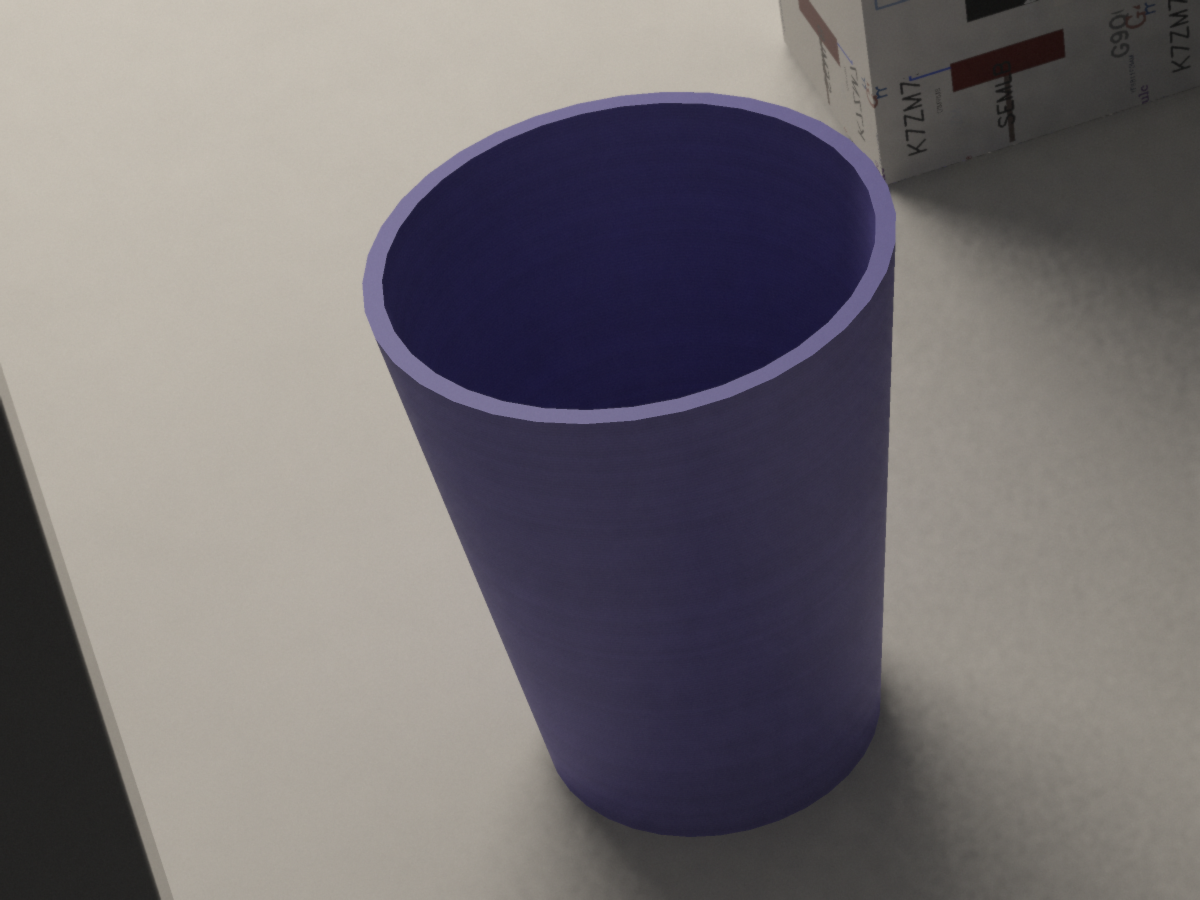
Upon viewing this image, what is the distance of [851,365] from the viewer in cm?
49.5

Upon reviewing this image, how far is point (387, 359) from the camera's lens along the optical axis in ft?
1.646

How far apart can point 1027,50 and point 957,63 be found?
0.015 meters

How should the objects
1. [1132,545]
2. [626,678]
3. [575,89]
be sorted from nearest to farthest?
[626,678] → [1132,545] → [575,89]

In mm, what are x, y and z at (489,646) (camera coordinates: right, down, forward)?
(-19, 34, 593)

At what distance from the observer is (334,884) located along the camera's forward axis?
55.6 cm

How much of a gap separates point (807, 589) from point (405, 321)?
7.3cm

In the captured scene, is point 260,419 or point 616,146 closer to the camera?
point 616,146

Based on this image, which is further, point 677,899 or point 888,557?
point 888,557

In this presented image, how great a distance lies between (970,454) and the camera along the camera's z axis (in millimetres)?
612

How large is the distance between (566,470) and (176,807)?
12.2 centimetres

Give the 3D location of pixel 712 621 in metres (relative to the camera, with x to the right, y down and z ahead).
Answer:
(0.017, 0.026, 0.513)

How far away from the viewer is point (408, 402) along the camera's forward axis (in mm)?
505

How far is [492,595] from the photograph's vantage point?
20.87 inches

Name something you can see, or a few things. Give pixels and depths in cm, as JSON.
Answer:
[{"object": "cup", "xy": [689, 515], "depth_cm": 49.5}]

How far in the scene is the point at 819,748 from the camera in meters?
0.545

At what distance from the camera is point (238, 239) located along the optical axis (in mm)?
696

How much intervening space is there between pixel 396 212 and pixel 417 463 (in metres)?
0.115
